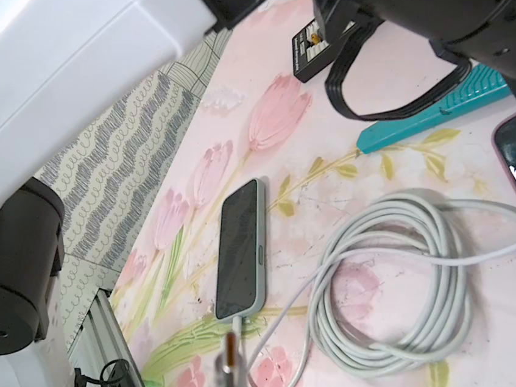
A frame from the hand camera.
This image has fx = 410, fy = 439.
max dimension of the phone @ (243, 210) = 148 mm
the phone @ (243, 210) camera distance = 480 mm
